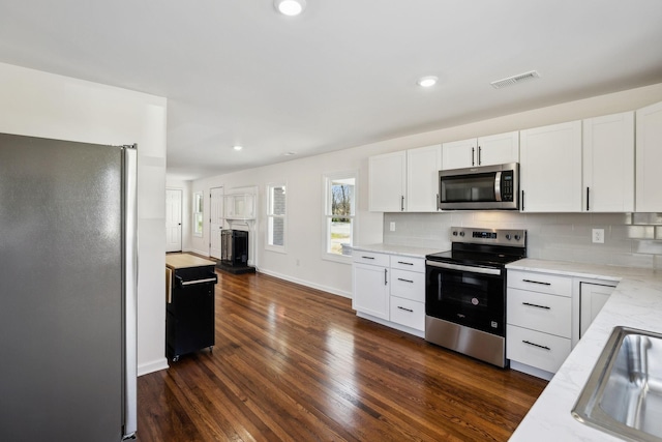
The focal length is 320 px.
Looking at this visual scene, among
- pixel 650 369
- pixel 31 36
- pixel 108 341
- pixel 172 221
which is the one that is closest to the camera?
pixel 650 369

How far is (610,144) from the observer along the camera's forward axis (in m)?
2.43

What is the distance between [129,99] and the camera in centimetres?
260

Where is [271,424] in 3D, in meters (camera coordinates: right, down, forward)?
(-0.38, 1.29, 2.03)

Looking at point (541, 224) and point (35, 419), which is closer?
point (35, 419)

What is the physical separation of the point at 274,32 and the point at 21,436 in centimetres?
221

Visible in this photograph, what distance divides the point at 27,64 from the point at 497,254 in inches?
162

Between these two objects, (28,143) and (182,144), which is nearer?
(28,143)

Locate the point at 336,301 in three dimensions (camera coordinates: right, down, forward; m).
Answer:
(0.08, 1.21, 4.76)

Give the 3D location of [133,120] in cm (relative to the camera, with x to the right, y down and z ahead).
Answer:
(-162, -82, 262)

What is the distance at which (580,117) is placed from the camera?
110 inches

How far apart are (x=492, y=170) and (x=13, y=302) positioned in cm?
335

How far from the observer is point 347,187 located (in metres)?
5.05

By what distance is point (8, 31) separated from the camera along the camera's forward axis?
1795 mm

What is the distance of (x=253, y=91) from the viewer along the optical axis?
2.66 meters

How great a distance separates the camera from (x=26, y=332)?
1.29 meters

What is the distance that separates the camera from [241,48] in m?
1.97

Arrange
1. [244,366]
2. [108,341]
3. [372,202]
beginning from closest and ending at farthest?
[108,341] → [244,366] → [372,202]

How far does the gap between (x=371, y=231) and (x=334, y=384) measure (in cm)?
244

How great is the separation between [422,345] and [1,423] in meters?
3.01

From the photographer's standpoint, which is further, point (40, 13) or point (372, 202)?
point (372, 202)

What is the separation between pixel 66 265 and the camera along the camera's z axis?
4.49ft

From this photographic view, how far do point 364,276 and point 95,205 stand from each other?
2.94 meters
